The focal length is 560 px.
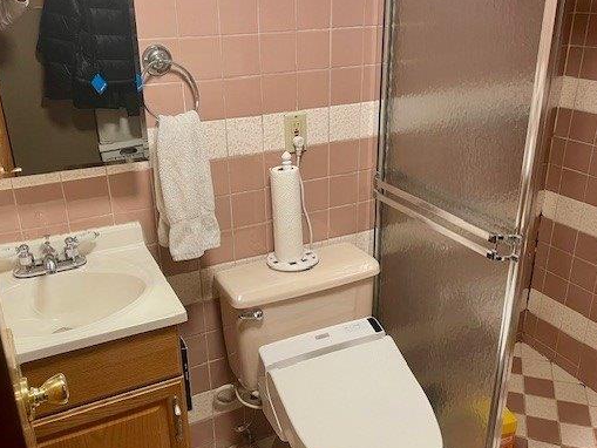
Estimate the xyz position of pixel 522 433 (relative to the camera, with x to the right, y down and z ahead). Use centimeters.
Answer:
(81, 76, 204)

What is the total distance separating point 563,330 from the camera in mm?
2300

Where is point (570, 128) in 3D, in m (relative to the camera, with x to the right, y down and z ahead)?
(1.02, -0.36, 2.11)

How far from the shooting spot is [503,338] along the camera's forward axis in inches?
57.1

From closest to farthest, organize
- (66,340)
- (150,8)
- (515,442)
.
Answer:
(66,340), (150,8), (515,442)

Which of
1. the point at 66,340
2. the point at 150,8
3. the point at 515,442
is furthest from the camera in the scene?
the point at 515,442

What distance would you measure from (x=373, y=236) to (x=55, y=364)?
3.76 feet

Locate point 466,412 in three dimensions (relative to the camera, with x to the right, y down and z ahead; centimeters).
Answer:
(50, 56, 168)

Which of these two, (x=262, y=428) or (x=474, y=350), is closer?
(x=474, y=350)

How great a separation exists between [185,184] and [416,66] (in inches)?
29.3

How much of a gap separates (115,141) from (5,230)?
35 cm

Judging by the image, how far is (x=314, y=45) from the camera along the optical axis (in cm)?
164

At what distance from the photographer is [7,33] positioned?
4.24 ft

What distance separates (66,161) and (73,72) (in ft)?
0.73

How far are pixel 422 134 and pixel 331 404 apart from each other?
0.80 metres

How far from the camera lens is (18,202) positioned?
1.41m

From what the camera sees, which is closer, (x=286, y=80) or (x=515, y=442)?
(x=286, y=80)

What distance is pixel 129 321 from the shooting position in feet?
3.96

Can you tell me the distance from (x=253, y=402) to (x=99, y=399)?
0.61 m

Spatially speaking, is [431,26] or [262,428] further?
[262,428]

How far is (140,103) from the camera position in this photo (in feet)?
4.79

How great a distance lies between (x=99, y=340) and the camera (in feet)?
3.84

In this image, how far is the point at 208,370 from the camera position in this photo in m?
1.84
